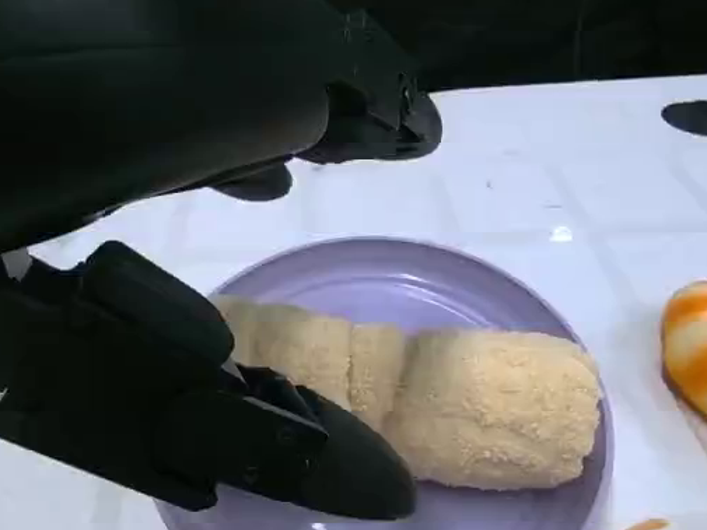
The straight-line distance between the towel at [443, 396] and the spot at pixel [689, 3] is 711 mm.
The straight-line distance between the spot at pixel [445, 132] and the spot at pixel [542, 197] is 109 mm.
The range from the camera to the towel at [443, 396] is 200 mm.
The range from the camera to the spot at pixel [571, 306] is 301 mm.
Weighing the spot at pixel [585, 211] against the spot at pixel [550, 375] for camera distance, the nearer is the spot at pixel [550, 375].
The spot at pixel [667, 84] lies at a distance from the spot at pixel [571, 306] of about 308 mm.
